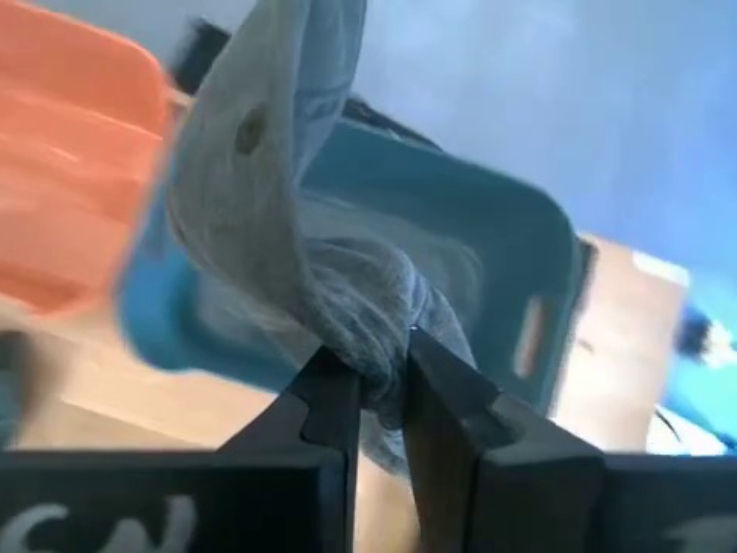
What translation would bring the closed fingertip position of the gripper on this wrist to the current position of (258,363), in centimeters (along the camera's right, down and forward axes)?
(-8.8, 4.8, 27.0)

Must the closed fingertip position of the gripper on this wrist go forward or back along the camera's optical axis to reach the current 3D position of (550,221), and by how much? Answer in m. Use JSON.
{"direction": "forward", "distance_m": 0.228}

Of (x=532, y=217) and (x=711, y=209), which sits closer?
(x=532, y=217)

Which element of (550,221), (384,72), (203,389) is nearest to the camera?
(550,221)

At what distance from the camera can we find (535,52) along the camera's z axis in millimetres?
1410

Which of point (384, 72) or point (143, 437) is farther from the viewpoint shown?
point (384, 72)

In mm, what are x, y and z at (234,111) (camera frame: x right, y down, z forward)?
(-28, -34, 102)

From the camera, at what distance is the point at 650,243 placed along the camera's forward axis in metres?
1.372

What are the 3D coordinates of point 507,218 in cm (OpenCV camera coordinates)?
(9.9, -4.1, 36.6)

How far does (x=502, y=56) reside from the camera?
4.577ft

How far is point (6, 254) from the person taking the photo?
0.380 meters

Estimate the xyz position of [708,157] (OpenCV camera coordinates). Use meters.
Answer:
(0.934, -0.328, 1.435)

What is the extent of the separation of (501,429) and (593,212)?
1.428 meters

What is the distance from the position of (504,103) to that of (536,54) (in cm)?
18.1

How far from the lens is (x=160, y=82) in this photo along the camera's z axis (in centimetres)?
29.4

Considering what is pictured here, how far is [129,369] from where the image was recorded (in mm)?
386

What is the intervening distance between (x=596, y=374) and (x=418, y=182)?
238mm

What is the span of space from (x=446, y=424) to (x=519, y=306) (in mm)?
307

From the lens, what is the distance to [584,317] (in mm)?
451

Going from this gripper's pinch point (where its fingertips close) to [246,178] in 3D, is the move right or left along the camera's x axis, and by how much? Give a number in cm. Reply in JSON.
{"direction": "left", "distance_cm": 2.8}

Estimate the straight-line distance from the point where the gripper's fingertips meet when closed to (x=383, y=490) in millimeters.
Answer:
332

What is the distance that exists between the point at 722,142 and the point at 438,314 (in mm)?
1685

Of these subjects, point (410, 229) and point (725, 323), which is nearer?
point (410, 229)

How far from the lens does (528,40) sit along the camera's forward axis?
1.414 m

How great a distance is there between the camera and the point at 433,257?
421 mm

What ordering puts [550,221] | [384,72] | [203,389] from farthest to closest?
[384,72] → [203,389] → [550,221]

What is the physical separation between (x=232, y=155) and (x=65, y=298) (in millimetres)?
343
